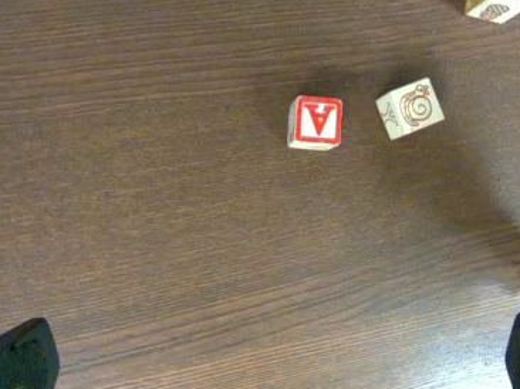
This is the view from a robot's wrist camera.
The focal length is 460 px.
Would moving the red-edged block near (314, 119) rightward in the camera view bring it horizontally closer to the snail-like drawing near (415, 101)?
yes

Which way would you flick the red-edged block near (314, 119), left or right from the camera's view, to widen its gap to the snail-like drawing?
left

